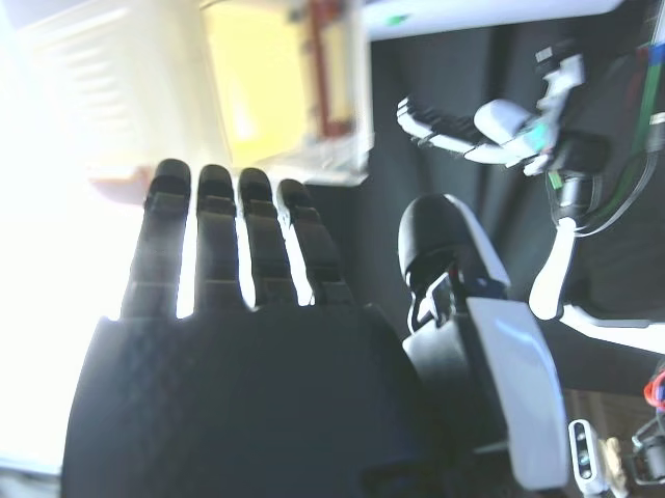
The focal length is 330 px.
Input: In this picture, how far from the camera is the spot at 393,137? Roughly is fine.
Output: 81 cm
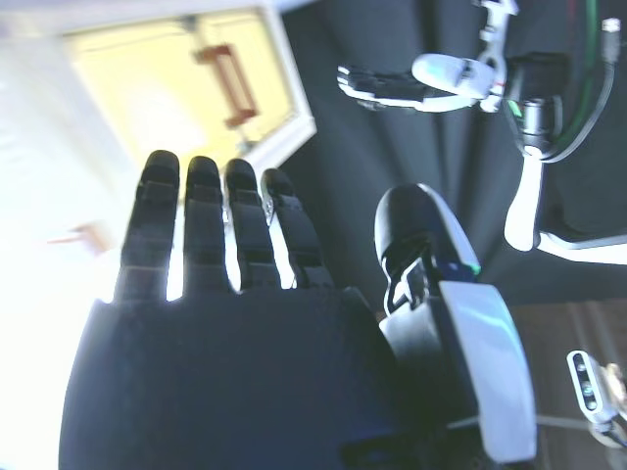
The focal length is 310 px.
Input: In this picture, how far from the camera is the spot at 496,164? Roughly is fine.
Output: 75 cm
